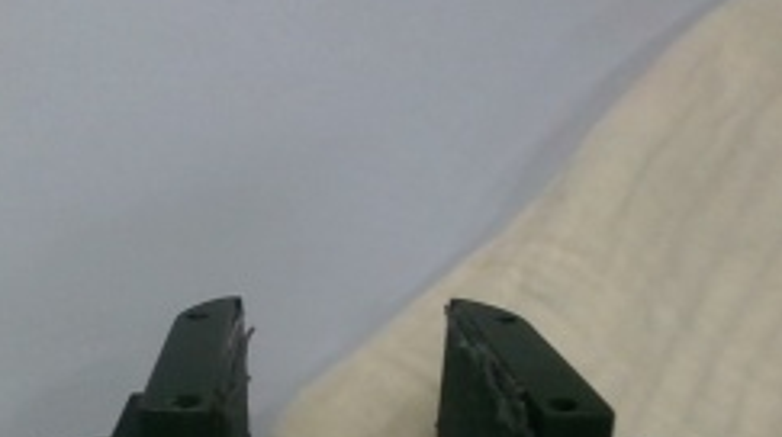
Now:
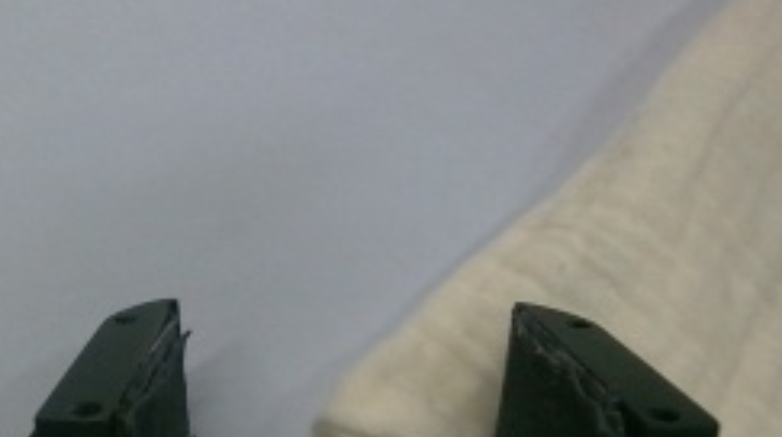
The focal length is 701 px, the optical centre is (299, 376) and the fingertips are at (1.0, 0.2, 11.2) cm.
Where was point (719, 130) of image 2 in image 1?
[641, 178]
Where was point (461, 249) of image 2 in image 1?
[414, 285]
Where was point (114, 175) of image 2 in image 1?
[116, 203]
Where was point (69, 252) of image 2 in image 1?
[77, 276]
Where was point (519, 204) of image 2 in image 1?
[467, 244]
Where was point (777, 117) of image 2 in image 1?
[693, 167]
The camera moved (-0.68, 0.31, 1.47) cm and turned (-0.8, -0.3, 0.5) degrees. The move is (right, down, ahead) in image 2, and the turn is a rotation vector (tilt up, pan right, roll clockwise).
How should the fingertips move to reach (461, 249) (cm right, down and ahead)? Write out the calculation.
Same point in image 1: (414, 285)
Lens distortion: small
Without the rotation = (414, 285) rotated by (0.8, 0.3, -0.5) degrees = (417, 274)
Disparity in x = 417 - 461 = -44 px
Pixels from centre = 417 - 299 = 118 px
Depth = (focal length * move right - pixels from centre * move ahead) / disparity = (701 * (-0.68) - 118 * 1.47) / (-44) = (-476.68 - 173.46) / (-44) = -650.14 / (-44) = 14.8 cm
Right of the camera = (x - centre x) * depth / focal length = (461 - 299) * 14.8 / 701 = 3.4 cm
Down from the camera = (y - centre y) * depth / focal length = (249 - 376) * 14.8 / 701 = -2.7 cm
From the fingertips = (right, down, depth) - fingertips = (3.4, -2.7, 14.8) - (1.0, 0.2, 11.2) = (2.4, -2.9, 3.6) cm
Between the fingers? no
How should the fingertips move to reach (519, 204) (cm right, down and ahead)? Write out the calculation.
Same point in image 1: (467, 244)
Lens distortion: small
Without the rotation = (467, 244) rotated by (0.8, 0.3, -0.5) degrees = (470, 232)
Disparity in x = 470 - 519 = -49 px
Pixels from centre = 470 - 299 = 171 px
Depth = (focal length * move right - pixels from centre * move ahead) / disparity = (701 * (-0.68) - 171 * 1.47) / (-49) = (-476.68 - 251.37) / (-49) = -728.05 / (-49) = 14.9 cm
Right of the camera = (x - centre x) * depth / focal length = (519 - 299) * 14.9 / 701 = 4.7 cm
Down from the camera = (y - centre y) * depth / focal length = (204 - 376) * 14.9 / 701 = -3.7 cm
From the fingertips = (right, down, depth) - fingertips = (4.7, -3.7, 14.9) - (1.0, 0.2, 11.2) = (3.7, -3.9, 3.7) cm
Between the fingers? no
